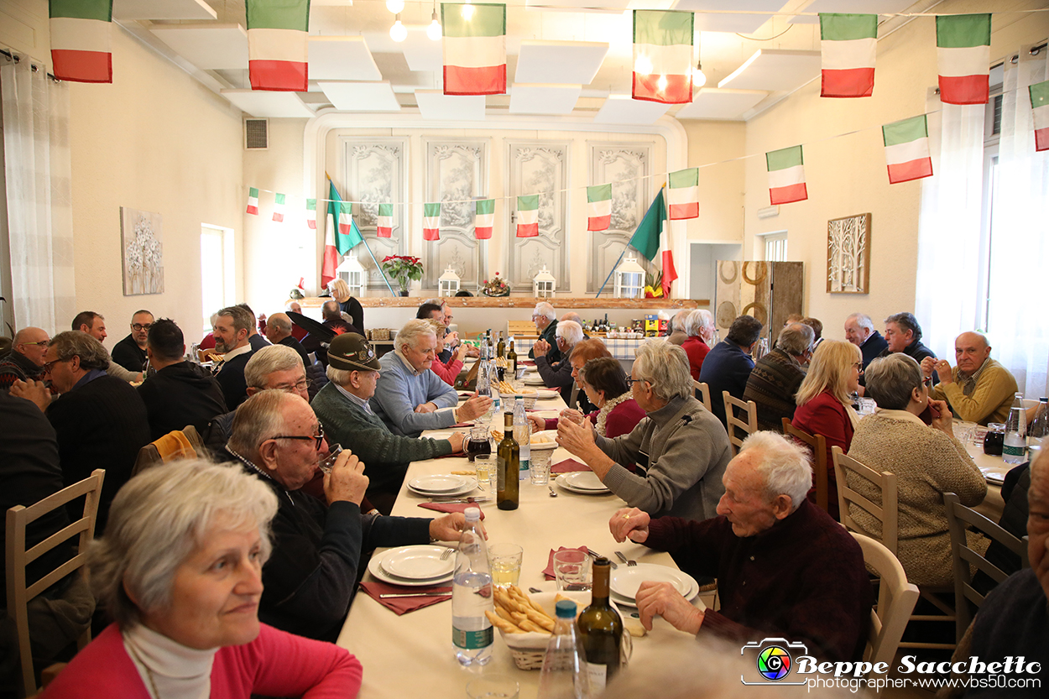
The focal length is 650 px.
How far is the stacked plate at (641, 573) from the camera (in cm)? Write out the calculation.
Edges: (610, 588), (695, 581)
Physical size ~ 21.8 cm
Apparent size = sqrt((695 - 610)**2 + (588 - 581)**2) = 85 px
Distance = focal length * physical size / apparent size = 650 * 21.8 / 85 = 166.7 cm
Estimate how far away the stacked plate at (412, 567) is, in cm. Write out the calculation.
Edges: (368, 568), (455, 564)
Physical size ~ 23.6 cm
Apparent size = sqrt((455 - 368)**2 + (568 - 564)**2) = 87 px
Distance = focal length * physical size / apparent size = 650 * 23.6 / 87 = 176.3 cm
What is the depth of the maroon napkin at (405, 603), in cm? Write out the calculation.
Edges: (360, 588), (452, 588)
Physical size ~ 22.9 cm
Apparent size = 452 - 360 = 92 px
Distance = focal length * physical size / apparent size = 650 * 22.9 / 92 = 161.8 cm
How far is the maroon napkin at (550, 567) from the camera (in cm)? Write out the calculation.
Edges: (545, 578), (587, 547)
Physical size ~ 14.0 cm
Apparent size = sqrt((587 - 545)**2 + (578 - 547)**2) = 52 px
Distance = focal length * physical size / apparent size = 650 * 14.0 / 52 = 175.0 cm
